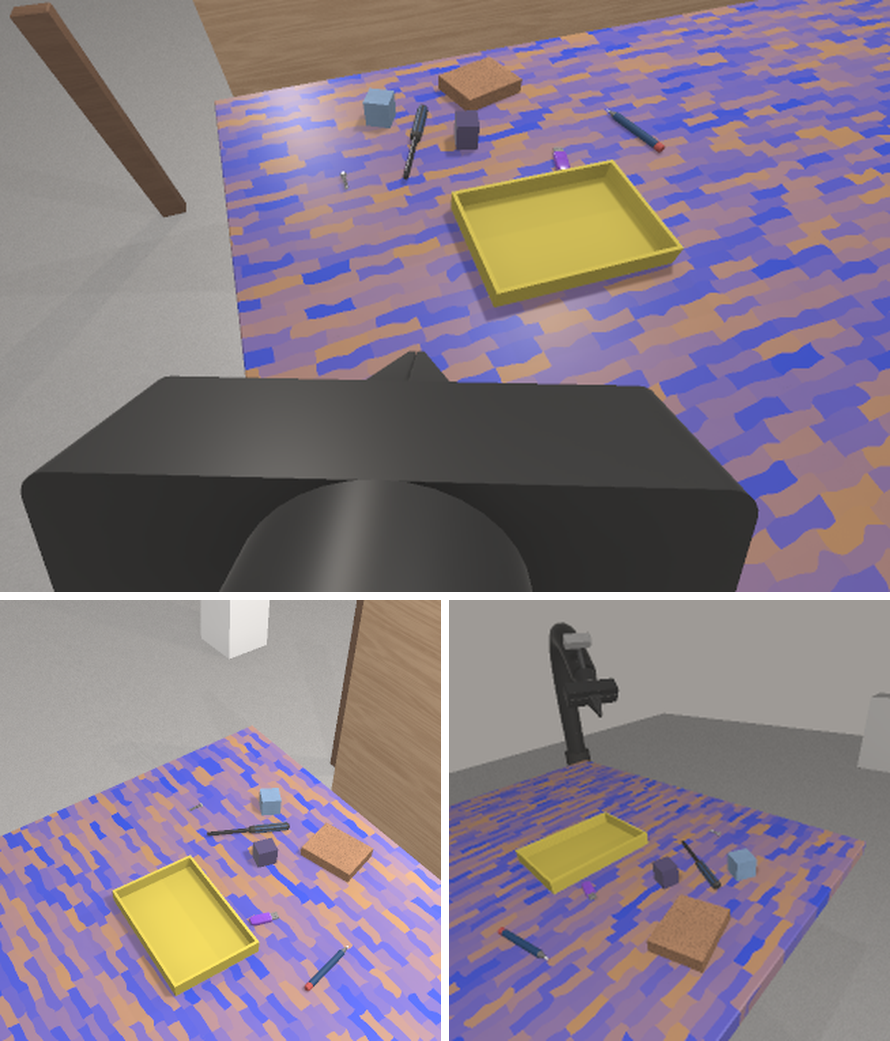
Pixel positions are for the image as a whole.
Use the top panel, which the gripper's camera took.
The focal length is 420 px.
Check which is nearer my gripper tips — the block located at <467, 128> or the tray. The tray.
